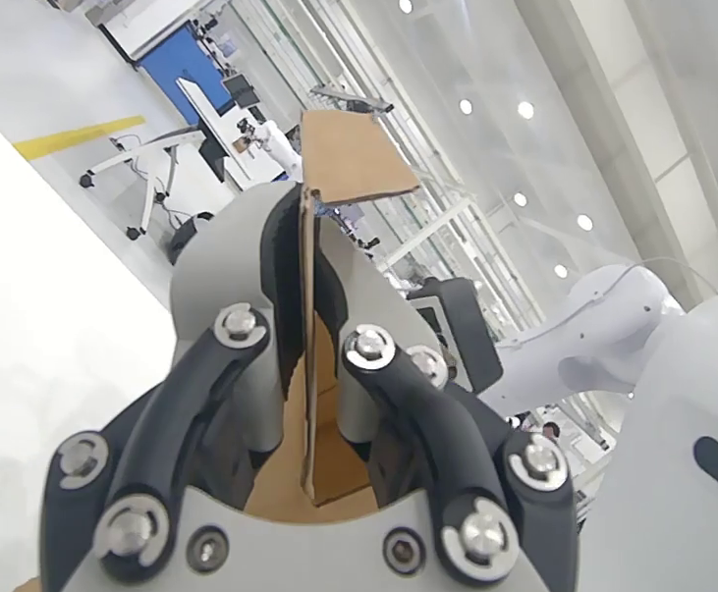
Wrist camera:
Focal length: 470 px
[INFO] camera-to-pixel 388,50 distance (meters): 5.86
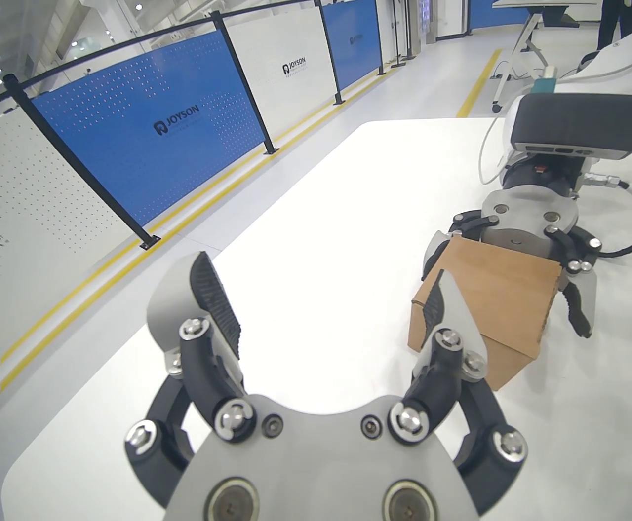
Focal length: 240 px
[INFO] camera-to-pixel 244,12 distance (meters): 1.86
